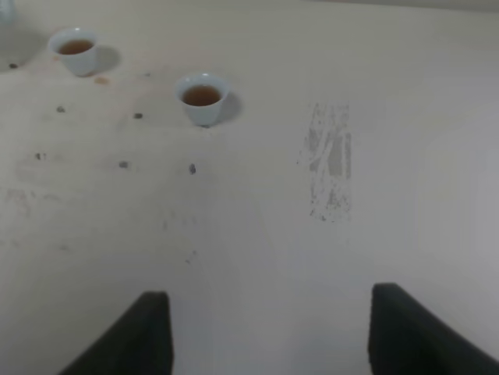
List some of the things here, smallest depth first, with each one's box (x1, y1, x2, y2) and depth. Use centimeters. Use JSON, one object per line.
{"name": "small white tea cup", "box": [175, 73, 229, 127], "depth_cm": 51.3}
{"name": "small white tea cup", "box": [48, 27, 97, 77], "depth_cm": 57.7}

